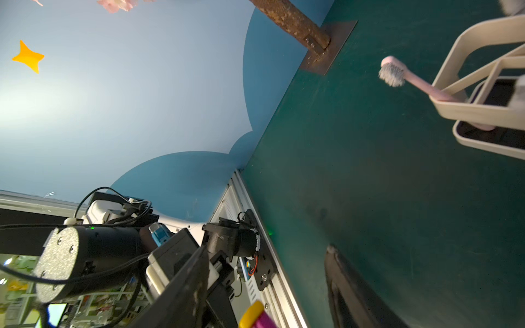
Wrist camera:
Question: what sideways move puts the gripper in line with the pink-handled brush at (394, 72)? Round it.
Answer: That's 4 in to the right.

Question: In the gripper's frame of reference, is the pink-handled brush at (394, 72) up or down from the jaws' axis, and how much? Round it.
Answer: Move the gripper 3 in up.

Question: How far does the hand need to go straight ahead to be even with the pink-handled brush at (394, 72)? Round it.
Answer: It's 4 in.

